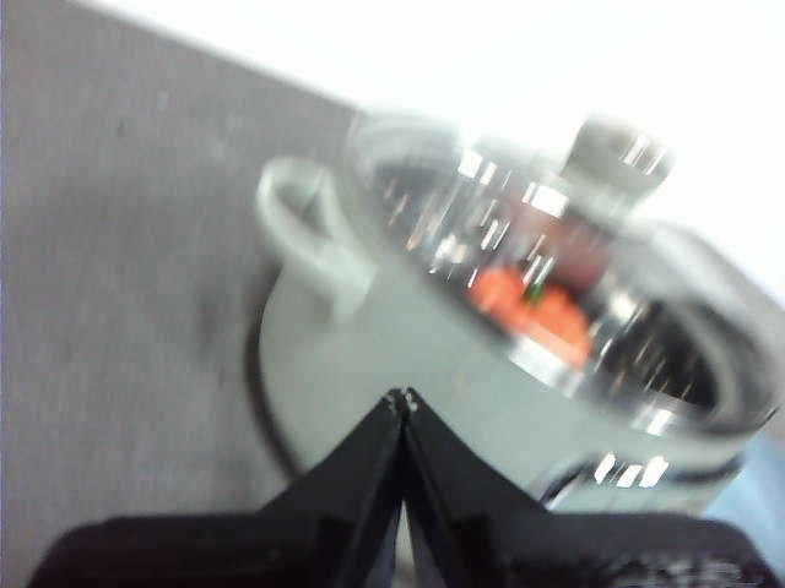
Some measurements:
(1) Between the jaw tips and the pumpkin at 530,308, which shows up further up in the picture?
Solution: the pumpkin at 530,308
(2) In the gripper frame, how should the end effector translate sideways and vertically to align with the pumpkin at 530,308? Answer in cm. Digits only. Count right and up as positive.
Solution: (+7.4, -4.8)
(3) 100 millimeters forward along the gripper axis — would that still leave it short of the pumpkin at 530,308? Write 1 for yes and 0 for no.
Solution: 1
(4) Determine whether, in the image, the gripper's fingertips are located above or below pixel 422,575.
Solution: above
